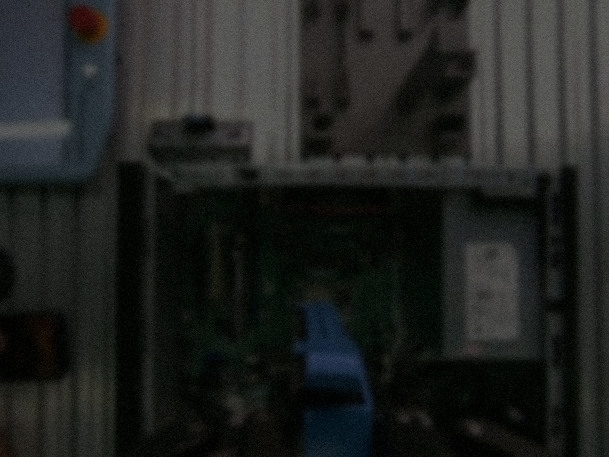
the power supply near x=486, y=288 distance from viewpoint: 316 mm
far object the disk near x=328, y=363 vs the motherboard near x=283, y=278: The motherboard
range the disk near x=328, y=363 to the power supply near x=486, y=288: 235 mm
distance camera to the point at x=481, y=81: 486 mm
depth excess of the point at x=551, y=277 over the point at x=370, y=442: 191 mm
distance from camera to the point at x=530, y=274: 316 mm
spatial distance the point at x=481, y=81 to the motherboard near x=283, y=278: 344 mm
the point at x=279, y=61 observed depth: 482 mm
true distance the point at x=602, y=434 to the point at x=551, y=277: 316 mm
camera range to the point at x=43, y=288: 468 mm
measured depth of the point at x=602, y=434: 472 mm
